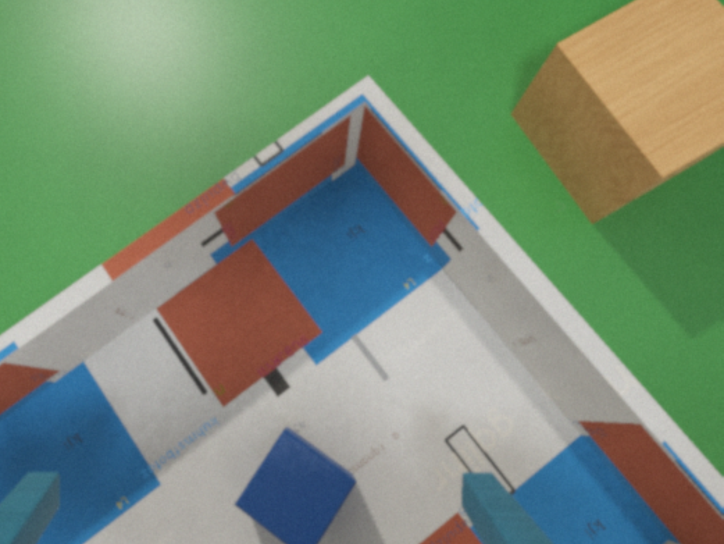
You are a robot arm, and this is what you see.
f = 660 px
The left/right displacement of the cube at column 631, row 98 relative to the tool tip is 127 mm right.
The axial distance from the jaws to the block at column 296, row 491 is 51 mm.
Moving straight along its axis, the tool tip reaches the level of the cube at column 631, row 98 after 63 mm.
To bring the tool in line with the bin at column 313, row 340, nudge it right.
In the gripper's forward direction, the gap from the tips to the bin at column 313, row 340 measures 96 mm.
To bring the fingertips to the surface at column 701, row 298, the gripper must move 175 mm right, 30 mm up and 94 mm forward.
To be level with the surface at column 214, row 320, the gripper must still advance 102 mm.
